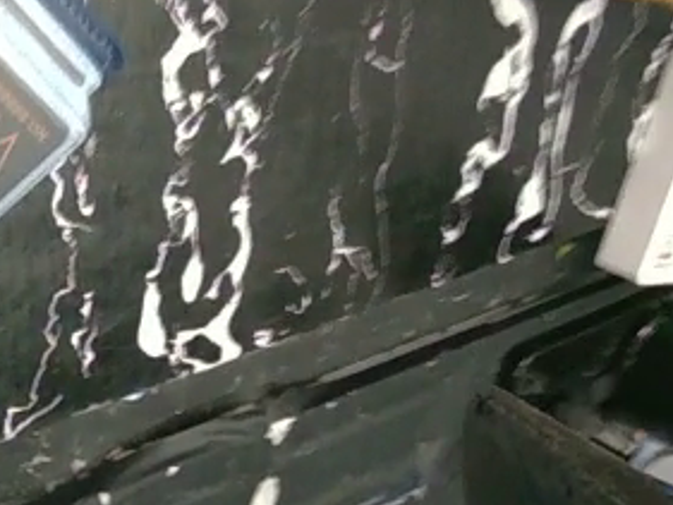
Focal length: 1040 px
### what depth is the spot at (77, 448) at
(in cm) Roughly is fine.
32 centimeters

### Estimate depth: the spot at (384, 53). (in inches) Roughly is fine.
13 inches

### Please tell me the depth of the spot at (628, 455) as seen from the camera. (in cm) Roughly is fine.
55 centimeters

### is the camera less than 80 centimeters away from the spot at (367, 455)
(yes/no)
yes

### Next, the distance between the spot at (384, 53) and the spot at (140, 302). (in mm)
112 millimeters

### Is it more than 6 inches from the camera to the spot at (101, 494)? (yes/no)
yes

